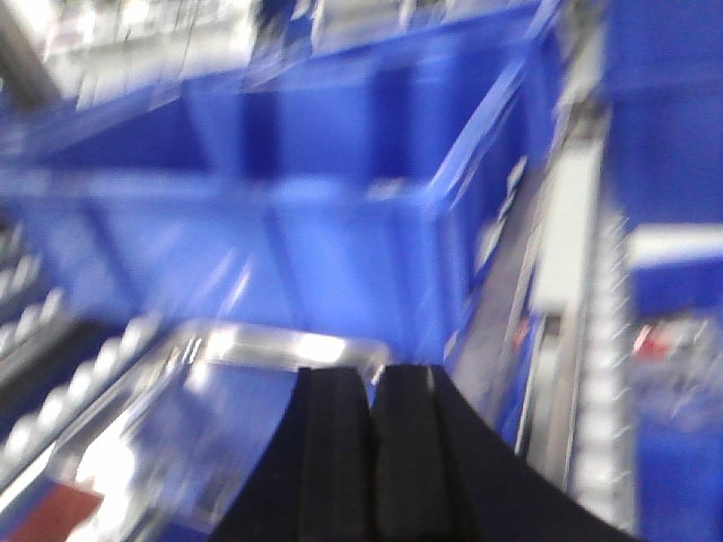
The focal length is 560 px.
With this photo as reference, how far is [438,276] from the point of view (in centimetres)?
41.6

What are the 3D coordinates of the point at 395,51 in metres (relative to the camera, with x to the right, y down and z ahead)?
(0.045, -0.258, 0.714)

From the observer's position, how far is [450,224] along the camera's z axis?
39.7 cm

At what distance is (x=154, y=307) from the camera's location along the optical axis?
0.585 metres

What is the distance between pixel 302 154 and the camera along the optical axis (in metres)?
0.745

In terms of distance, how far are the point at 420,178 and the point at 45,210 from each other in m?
0.420

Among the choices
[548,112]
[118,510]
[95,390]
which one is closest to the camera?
[118,510]

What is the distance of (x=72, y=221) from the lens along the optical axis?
558 mm

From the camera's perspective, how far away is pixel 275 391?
1.604 feet

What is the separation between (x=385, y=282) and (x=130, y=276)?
0.958ft

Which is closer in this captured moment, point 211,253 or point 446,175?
point 446,175

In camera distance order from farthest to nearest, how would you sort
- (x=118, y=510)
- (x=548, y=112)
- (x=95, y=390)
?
1. (x=548, y=112)
2. (x=95, y=390)
3. (x=118, y=510)

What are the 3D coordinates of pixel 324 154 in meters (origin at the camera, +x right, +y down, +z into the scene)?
(-0.047, -0.130, 0.729)

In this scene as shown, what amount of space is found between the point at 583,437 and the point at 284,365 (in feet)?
0.835

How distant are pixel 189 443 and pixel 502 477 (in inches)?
16.79

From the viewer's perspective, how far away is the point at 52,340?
61.9cm

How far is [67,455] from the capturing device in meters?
0.428

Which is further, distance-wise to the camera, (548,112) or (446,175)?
(548,112)

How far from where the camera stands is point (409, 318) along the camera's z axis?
450 millimetres

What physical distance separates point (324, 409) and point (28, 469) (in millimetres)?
449

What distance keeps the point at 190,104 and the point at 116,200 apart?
1.035 feet

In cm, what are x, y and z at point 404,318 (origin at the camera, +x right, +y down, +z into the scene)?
(3.6, 5.3, 45.3)

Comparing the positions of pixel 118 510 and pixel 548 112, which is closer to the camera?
pixel 118 510
